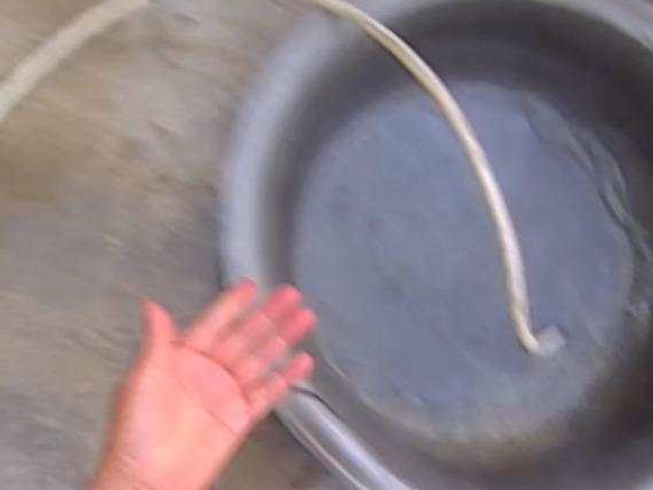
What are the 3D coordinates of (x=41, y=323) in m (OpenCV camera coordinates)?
(-0.408, 0.113, 1.033)

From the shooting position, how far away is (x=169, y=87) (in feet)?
3.599

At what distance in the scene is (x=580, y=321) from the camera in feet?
3.878

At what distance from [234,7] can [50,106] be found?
31.4 cm

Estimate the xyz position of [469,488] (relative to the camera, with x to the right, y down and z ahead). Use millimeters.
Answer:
(199, 339, 1014)

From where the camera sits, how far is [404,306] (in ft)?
3.719

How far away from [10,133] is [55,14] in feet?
0.641

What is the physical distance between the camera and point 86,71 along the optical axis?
1.068 meters

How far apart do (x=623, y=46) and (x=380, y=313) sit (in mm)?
541

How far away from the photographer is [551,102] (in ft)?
3.886

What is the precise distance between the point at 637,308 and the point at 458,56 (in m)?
0.501

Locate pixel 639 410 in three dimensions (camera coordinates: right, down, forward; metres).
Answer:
(0.439, 0.233, 1.027)

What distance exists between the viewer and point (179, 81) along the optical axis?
3.599ft

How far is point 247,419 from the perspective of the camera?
472 millimetres

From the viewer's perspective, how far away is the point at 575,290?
1192mm

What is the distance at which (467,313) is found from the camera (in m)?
1.134
